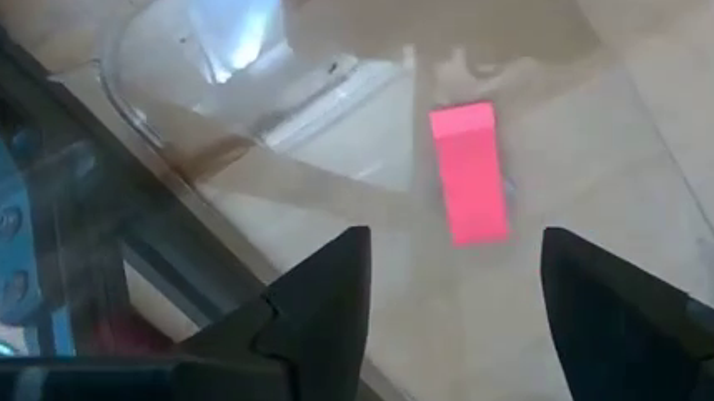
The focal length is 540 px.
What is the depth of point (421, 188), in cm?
20.5
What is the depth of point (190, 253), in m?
0.211
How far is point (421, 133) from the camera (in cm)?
19.5
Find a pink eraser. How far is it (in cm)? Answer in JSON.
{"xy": [463, 123], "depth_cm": 19.2}
